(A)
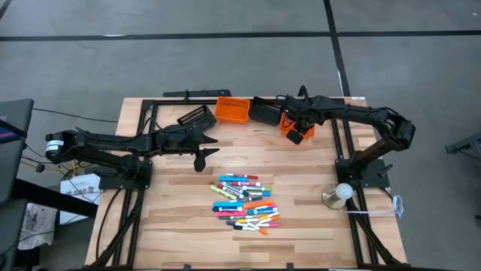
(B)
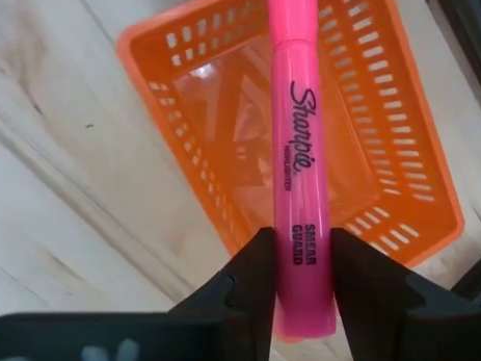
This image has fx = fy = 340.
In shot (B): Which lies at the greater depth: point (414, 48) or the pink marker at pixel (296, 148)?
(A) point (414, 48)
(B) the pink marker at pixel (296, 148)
A

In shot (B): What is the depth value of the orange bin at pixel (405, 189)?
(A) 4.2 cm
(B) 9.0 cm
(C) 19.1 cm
C

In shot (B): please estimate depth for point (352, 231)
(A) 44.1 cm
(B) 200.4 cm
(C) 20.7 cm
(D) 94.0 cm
C

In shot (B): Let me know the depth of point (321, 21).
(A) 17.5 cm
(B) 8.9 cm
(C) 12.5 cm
A

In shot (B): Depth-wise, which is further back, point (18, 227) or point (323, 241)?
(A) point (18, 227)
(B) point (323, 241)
A

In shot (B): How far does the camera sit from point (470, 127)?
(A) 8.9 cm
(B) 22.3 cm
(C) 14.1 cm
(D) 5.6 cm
B

